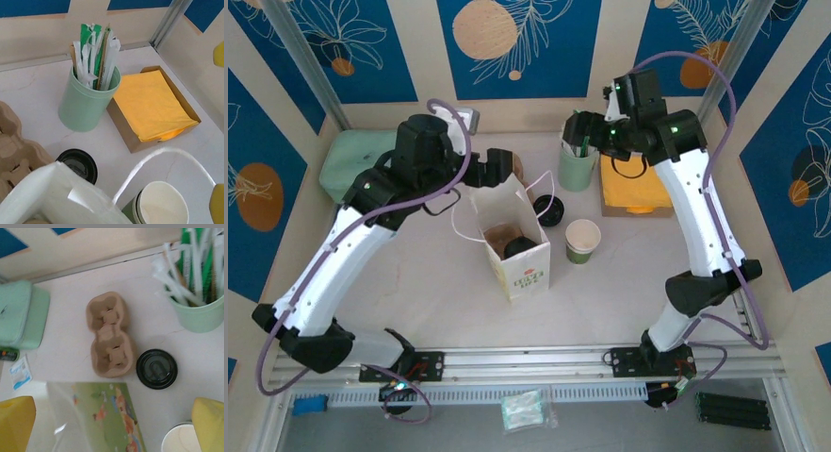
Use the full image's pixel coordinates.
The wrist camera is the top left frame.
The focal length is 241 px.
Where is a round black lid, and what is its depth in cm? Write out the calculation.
Pixel: (77, 165)
Opposite edges: (64, 151), (97, 173)
Size in pixels = √((97 - 64)² + (173 - 151)²) = 40 px
Physical size ≈ 8.1 cm
Distance = focal length × physical size / size in pixels = 241 × 8.1 / 40 = 48.8 cm
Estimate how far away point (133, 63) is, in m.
0.784
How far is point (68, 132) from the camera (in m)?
0.569
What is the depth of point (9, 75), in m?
0.621
